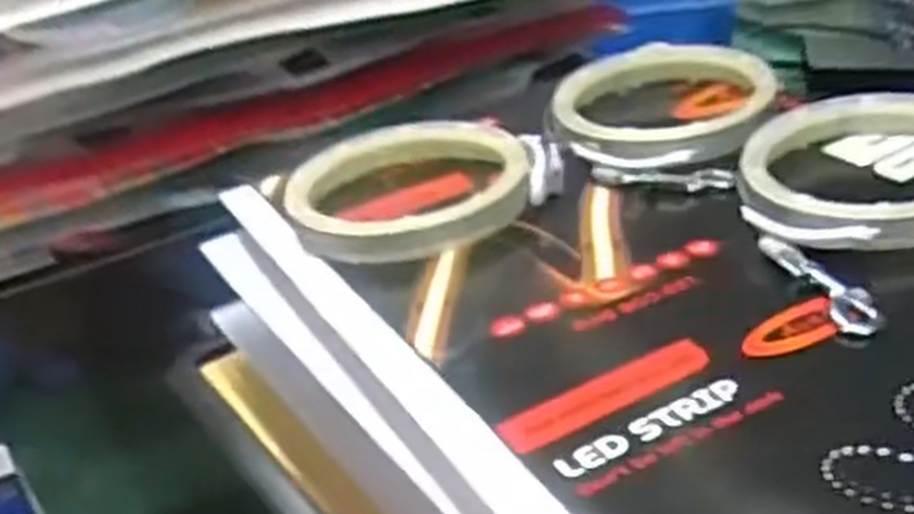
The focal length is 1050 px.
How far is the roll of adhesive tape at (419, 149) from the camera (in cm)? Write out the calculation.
Opposite edges: (284, 213), (533, 168)
Actual span ≈ 13.2 cm
Span in pixels = √((533 − 284)² + (213 − 168)²) = 253 px
Depth = focal length × actual span / span in pixels = 1050 × 13.2 / 253 = 54.8 cm
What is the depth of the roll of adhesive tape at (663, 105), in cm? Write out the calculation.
Opposite edges: (547, 107), (772, 105)
Actual span ≈ 12.4 cm
Span in pixels = √((772 − 547)² + (107 − 105)²) = 225 px
Depth = focal length × actual span / span in pixels = 1050 × 12.4 / 225 = 57.9 cm
